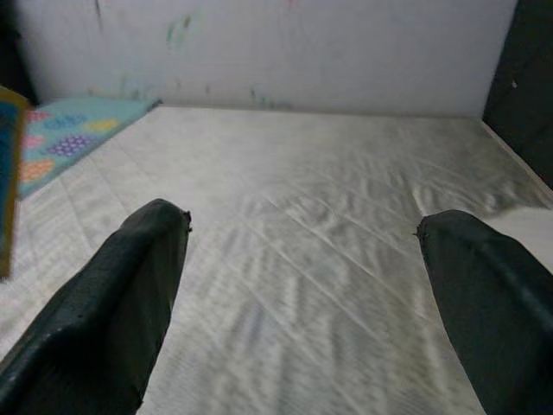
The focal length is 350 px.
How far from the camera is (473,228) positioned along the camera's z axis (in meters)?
0.08

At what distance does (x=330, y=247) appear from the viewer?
0.66 meters

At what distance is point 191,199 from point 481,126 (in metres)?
0.94

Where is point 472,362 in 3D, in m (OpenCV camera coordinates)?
(0.044, 0.036, 0.079)

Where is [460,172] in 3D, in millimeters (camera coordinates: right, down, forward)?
(463, -80, 887)

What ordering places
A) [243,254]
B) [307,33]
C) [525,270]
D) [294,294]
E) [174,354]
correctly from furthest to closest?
[307,33]
[243,254]
[294,294]
[174,354]
[525,270]

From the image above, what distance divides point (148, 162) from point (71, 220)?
0.930 ft

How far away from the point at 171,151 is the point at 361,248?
0.63 meters

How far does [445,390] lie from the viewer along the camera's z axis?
1.421ft

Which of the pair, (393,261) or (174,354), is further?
(393,261)

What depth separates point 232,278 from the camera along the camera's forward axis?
1.937ft

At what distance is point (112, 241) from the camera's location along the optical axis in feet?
0.24

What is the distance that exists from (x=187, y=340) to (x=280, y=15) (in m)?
1.07

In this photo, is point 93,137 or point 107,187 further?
point 93,137

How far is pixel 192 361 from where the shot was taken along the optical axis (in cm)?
46.5

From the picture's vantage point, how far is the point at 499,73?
108.9 cm

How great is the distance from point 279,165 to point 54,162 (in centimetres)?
61.9

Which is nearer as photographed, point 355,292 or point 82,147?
point 355,292

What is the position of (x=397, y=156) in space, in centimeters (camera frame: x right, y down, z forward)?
(33.0, -13.2, 97.1)

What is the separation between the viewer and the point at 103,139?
1.09 m

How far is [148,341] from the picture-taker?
2.90 inches

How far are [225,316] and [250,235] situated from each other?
0.640 ft

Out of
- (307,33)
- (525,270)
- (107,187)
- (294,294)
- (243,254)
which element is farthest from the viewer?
(307,33)
